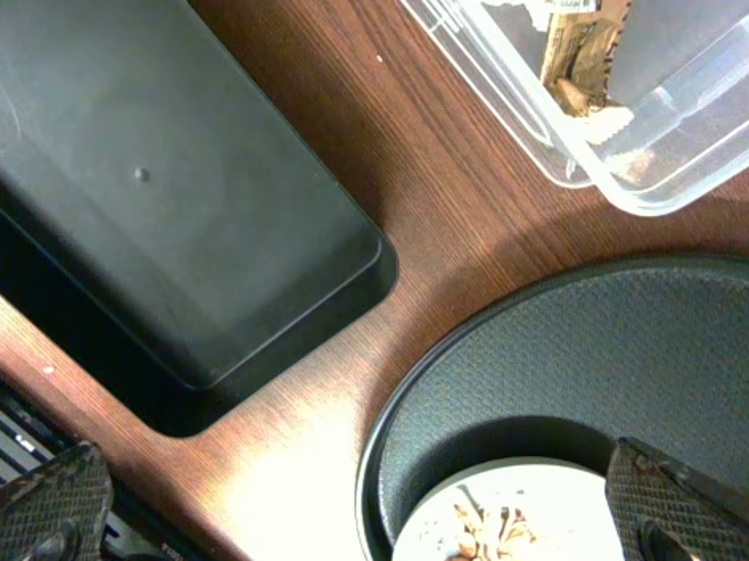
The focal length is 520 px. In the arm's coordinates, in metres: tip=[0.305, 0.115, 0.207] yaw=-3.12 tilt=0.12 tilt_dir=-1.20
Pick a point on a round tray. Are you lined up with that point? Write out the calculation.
Round tray: pixel (695, 355)
Where the gripper would land: (373, 222)
Offset right in the picture ≈ 0.202 m
Offset up in the picture ≈ -0.084 m
Picture right, in the arm's axes = (cos(yaw), sin(yaw)) = (cos(-3.12), sin(-3.12)) = (-1.000, -0.022)
Picture up, in the arm's axes = (-sin(yaw), cos(yaw)) = (0.022, -1.000)
Move = offset right · picture right + offset up · picture up = 0.202 · (-1.000, -0.022) + (-0.084) · (0.022, -1.000) = (-0.204, 0.080) m
New position = tip + move = (0.305, 0.115) + (-0.204, 0.080) = (0.101, 0.195) m
Distance to move = √((-0.204)² + 0.080²) = 0.219 m
Lined up (within 0.02 m)? 0.219 ≥ 0.02, so no
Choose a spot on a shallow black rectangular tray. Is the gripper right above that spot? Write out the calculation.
Shallow black rectangular tray: pixel (135, 201)
Where the gripper would land: (373, 222)
Offset right in the picture ≈ -0.140 m
Offset up in the picture ≈ 0.007 m
Picture right, in the arm's axes = (cos(yaw), sin(yaw)) = (cos(-3.12), sin(-3.12)) = (-1.000, -0.022)
Picture up, in the arm's axes = (-sin(yaw), cos(yaw)) = (0.022, -1.000)
Move = offset right · picture right + offset up · picture up = -0.140 · (-1.000, -0.022) + 0.007 · (0.022, -1.000) = (0.140, -0.004) m
New position = tip + move = (0.305, 0.115) + (0.140, -0.004) = (0.445, 0.111) m
Distance to move = √(0.140² + (-0.004)²) = 0.140 m
Lined up (within 0.02 m)? 0.140 ≥ 0.02, so no
